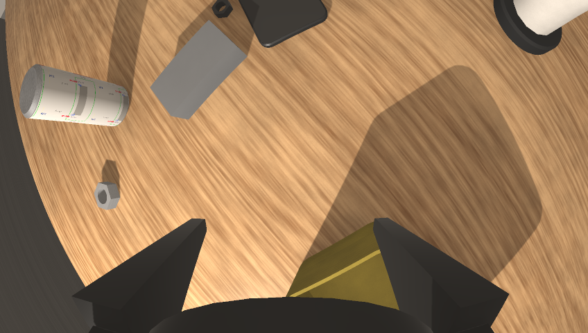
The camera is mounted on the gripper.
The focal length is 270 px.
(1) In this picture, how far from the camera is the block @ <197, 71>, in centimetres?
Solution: Estimated at 23.6 centimetres.
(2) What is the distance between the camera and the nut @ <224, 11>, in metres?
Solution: It's about 0.252 metres away.
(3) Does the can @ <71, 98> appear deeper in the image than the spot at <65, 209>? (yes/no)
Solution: No.
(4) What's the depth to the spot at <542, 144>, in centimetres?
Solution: It's 20.2 centimetres away.
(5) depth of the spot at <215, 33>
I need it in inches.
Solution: Estimated at 9.1 inches.
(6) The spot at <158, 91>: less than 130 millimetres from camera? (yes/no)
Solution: No.
